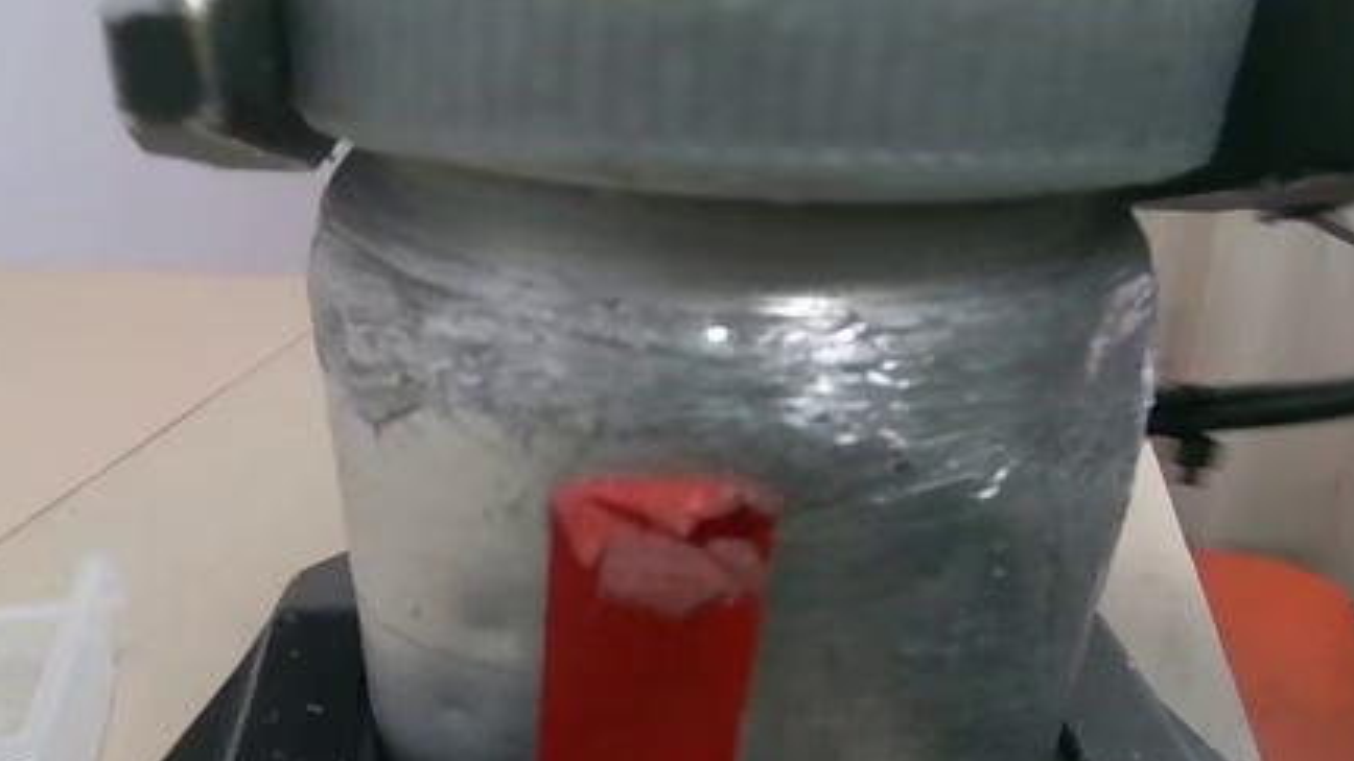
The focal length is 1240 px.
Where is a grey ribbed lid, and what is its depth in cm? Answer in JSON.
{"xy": [869, 20], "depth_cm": 5.0}
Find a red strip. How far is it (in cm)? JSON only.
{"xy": [653, 724], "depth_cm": 5.6}
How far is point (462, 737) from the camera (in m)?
0.064
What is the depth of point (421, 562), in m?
0.062
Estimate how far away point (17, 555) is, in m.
0.412
